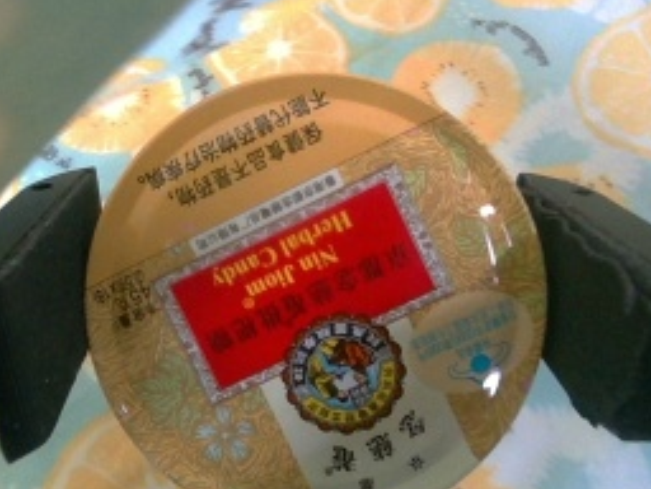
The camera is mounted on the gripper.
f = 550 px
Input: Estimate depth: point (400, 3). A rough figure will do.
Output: 9 inches
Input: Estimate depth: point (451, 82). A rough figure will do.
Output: 8 inches
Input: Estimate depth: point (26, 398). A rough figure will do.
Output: 3 inches
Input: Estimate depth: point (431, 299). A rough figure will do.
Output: 3 inches
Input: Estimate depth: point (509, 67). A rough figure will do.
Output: 8 inches
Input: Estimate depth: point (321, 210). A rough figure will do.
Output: 3 inches
